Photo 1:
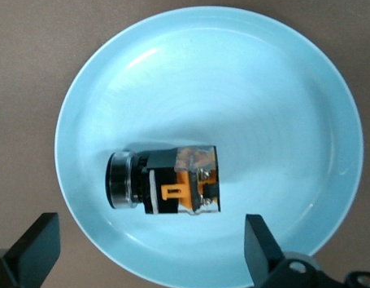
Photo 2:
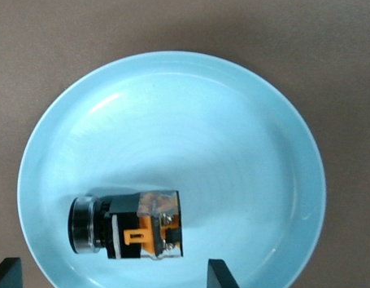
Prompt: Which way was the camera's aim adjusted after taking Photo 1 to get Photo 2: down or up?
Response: up

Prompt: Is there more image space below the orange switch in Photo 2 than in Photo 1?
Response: no

